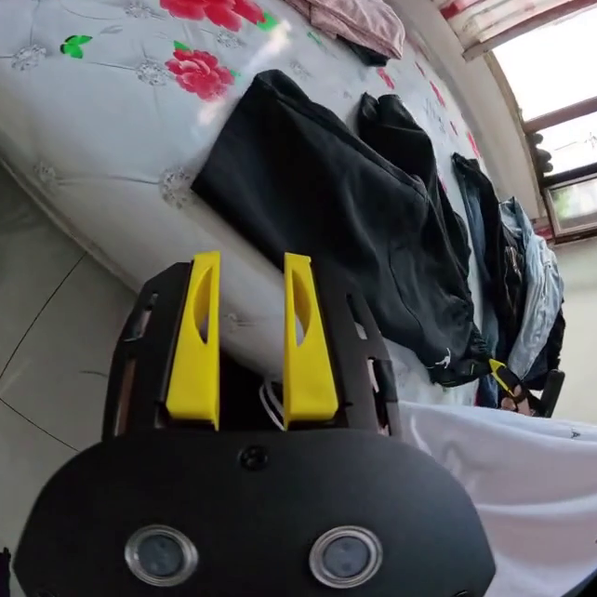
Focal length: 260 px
The z-distance from the camera to the surface at (80, 176) is 13.8cm.
In camera coordinates, the surface at (398, 68) has a depth of 62.1cm.
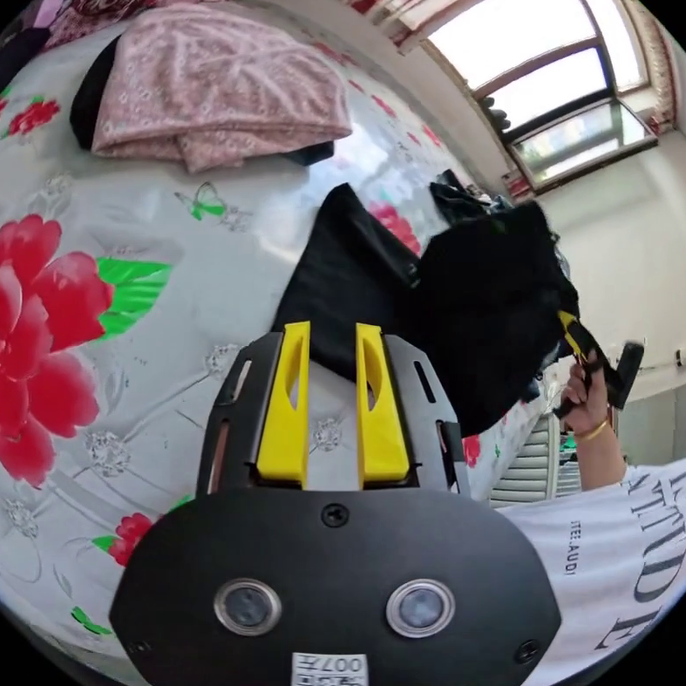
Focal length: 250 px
The z-distance from the camera to the surface at (248, 141) is 19.9cm.
In camera coordinates, the surface at (404, 463) has a depth of 6.6cm.
